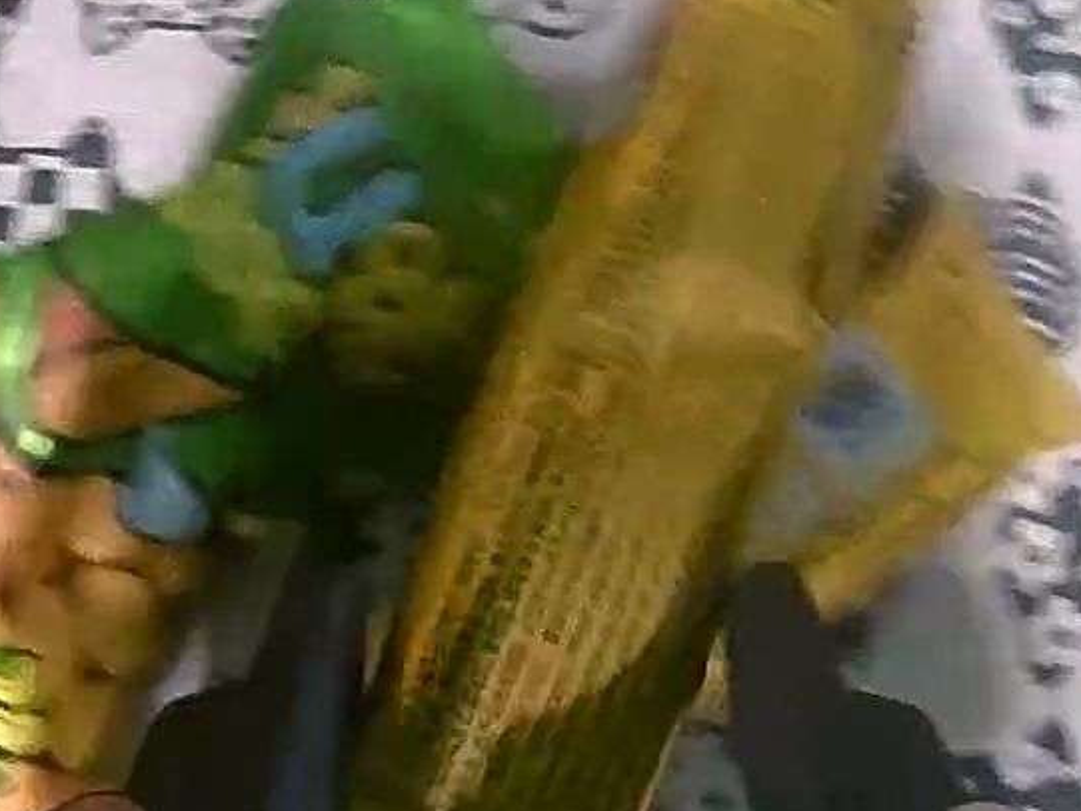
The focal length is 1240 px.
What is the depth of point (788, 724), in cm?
9.3
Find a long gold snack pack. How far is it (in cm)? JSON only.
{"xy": [700, 256], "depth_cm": 13.1}
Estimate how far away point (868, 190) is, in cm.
14.0
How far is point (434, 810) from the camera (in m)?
0.113
